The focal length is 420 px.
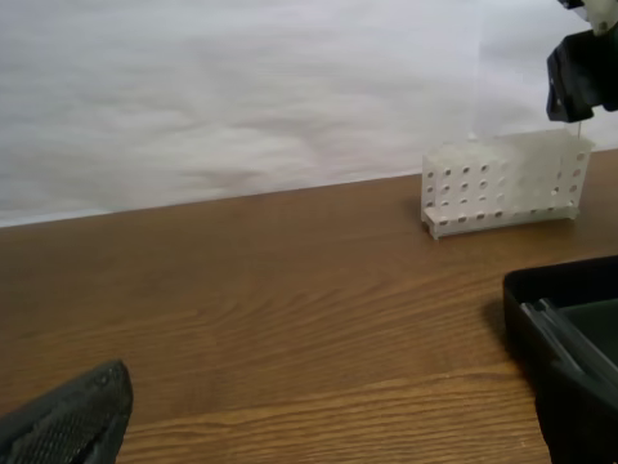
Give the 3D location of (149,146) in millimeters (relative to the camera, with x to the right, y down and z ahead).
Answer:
(-219, -118, 588)

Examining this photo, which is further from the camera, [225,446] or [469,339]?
[469,339]

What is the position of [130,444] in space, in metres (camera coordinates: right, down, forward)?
(-0.120, 0.143, 0.286)

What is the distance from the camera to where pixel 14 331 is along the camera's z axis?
40.8 cm

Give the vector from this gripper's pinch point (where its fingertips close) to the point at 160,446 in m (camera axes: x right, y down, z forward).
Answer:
(-0.105, 0.107, 0.186)

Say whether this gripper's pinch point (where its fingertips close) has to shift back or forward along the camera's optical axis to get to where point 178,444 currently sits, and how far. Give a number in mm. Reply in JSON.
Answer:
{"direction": "forward", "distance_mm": 186}

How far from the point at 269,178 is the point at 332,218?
0.140 meters

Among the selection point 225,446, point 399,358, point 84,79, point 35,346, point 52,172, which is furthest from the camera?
point 52,172

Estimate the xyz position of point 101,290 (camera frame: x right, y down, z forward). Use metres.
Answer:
(-0.220, 0.062, 0.454)

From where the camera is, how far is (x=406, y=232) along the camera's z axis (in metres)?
0.492

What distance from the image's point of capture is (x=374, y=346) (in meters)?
0.337

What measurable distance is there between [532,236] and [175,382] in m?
0.392

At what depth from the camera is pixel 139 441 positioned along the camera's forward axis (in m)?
0.287

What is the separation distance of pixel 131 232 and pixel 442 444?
0.463m

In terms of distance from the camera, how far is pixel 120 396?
0.097m

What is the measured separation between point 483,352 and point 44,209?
0.610 metres

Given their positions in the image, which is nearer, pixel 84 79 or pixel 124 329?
pixel 124 329

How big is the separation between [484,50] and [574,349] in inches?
16.85

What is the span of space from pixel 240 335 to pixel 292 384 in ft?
0.248

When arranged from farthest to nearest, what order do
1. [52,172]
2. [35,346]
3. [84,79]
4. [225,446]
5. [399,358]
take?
[52,172] > [84,79] > [35,346] > [399,358] > [225,446]

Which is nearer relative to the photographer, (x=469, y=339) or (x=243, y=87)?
(x=469, y=339)

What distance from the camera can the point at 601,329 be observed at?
32.0cm

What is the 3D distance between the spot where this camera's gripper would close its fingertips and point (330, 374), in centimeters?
23.4

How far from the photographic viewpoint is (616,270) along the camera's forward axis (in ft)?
1.097

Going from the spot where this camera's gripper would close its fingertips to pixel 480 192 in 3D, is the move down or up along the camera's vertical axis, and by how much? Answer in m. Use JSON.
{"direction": "up", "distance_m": 0.080}

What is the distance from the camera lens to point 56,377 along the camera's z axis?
35.0cm

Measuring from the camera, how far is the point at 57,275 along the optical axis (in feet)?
1.606
